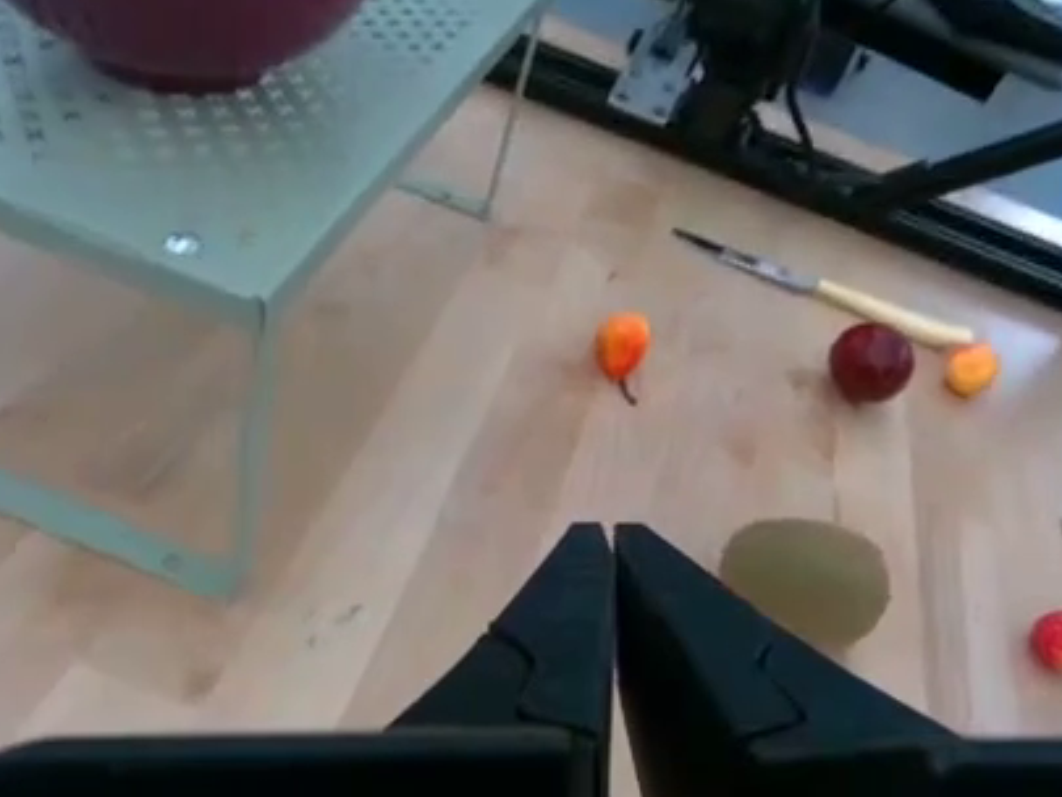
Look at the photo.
If you had to point to where the bowl near 190,3 isn't, would you point left or right of centre?
(A) right
(B) left
=> (A)
If the goal is to get the fruit near 871,355 farther from the photo's vertical midline, should I tap its right or left side?
(A) left
(B) right
=> (A)
